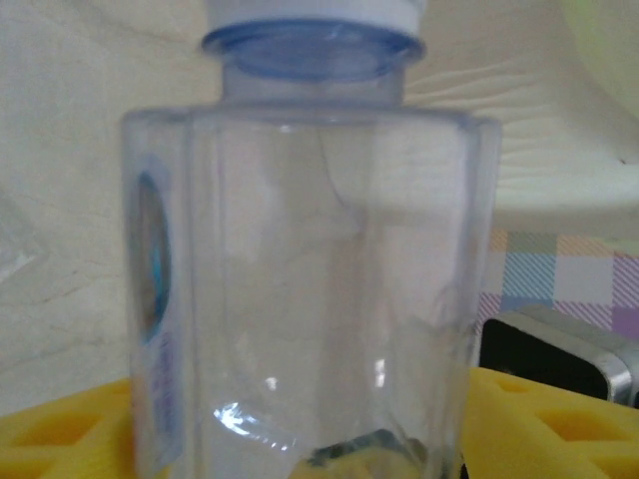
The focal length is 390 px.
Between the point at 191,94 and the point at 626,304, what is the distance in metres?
0.759

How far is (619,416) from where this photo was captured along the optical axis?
0.217 feet

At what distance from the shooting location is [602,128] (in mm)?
235

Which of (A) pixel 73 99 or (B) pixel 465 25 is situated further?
(B) pixel 465 25

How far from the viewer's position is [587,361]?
0.106m

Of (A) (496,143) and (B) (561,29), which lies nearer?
(B) (561,29)

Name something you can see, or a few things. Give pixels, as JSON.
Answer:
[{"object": "bottle", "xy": [310, 259]}]

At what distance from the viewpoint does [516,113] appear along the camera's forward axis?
261mm

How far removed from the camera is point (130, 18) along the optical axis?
221 millimetres

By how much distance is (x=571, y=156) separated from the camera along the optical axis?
10.01 inches

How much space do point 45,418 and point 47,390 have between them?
158mm

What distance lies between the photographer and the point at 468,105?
279 mm

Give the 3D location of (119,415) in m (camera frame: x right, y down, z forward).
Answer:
(-0.034, 0.031, 0.068)

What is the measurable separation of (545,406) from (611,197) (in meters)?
0.255

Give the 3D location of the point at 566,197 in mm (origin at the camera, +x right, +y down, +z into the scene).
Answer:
(181, -31, 278)

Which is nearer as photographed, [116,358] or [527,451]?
[527,451]

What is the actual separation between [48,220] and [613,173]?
0.328m

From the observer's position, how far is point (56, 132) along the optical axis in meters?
0.193
